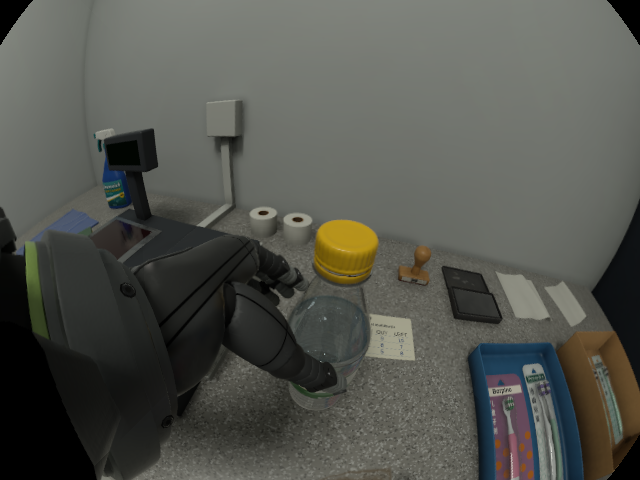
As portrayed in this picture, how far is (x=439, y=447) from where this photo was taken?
0.510ft

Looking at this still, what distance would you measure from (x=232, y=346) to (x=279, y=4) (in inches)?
22.87

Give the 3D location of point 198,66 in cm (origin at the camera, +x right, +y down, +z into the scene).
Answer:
(-30.5, -43.5, 38.9)

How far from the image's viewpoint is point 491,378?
22.0cm

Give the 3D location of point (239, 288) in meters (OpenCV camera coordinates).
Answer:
(-0.028, 0.017, 0.075)

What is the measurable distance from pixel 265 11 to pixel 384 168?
17.77 inches

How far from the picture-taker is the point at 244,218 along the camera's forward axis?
542 millimetres

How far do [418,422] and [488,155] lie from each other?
0.493m

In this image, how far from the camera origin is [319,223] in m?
0.553

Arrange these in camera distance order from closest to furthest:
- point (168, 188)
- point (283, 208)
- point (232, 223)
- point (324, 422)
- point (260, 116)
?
point (324, 422)
point (260, 116)
point (232, 223)
point (283, 208)
point (168, 188)

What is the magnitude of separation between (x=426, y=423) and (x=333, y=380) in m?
0.209

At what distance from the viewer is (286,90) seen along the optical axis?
0.398 metres

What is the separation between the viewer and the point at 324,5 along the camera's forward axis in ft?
0.905

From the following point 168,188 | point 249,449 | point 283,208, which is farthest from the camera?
point 168,188

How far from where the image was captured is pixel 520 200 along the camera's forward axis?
0.380 meters

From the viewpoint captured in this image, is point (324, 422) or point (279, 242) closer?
point (324, 422)

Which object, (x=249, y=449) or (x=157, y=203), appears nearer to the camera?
(x=249, y=449)

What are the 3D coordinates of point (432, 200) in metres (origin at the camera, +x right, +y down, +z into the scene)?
(0.248, -0.087, 0.450)

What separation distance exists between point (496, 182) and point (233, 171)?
633mm

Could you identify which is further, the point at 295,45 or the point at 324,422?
the point at 295,45

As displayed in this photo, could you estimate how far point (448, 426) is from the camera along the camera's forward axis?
6.96 inches

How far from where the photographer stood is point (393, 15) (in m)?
0.262

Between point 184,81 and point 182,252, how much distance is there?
2.040ft
